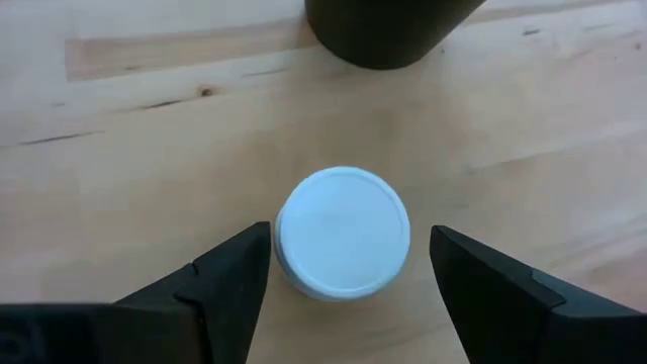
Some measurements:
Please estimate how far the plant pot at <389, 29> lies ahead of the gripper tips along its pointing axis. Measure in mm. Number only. 67
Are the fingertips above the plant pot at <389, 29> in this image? no
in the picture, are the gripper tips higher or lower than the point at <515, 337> higher
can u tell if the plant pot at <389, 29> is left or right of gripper right
